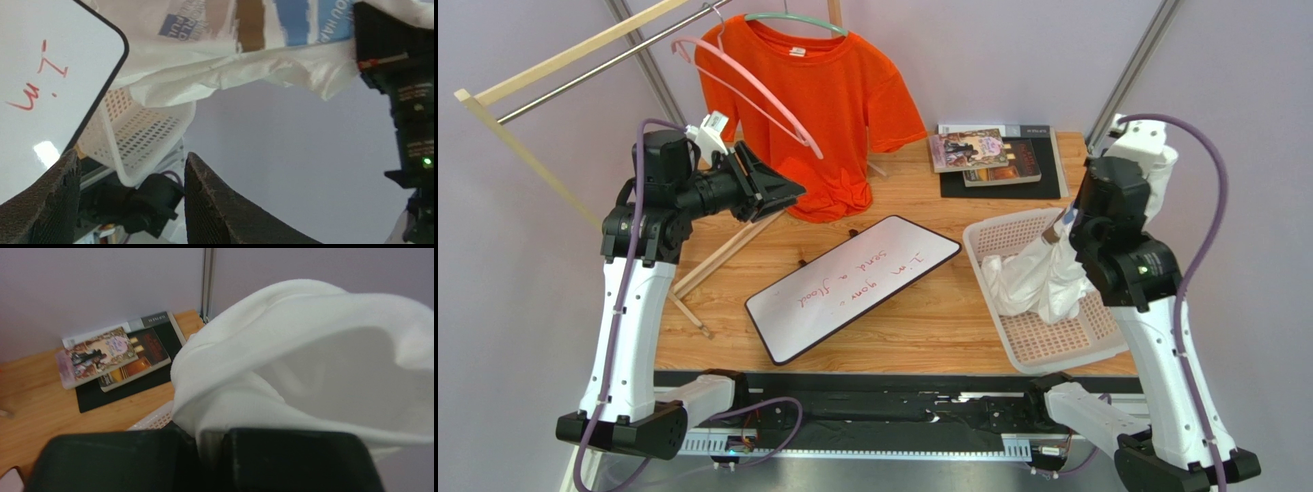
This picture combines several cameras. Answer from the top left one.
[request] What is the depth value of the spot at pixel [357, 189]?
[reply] approx. 913 mm
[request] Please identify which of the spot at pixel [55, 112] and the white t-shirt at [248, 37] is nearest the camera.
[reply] the spot at pixel [55, 112]
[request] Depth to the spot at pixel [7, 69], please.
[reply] approx. 377 mm
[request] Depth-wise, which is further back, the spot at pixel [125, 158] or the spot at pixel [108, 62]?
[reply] the spot at pixel [125, 158]
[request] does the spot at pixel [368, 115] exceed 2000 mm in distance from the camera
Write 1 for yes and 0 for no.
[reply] 0
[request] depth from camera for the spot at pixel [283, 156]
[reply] approx. 956 mm
